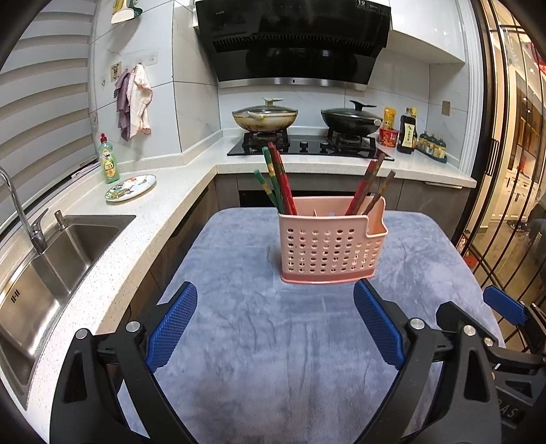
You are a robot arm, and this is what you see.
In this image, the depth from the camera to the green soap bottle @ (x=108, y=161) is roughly 65.7 cm.
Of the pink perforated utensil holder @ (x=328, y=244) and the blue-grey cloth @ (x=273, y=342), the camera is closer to the blue-grey cloth.
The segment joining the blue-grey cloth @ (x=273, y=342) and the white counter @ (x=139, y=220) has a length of 41.6 cm.
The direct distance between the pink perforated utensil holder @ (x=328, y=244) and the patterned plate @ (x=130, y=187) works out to 66.8 cm.
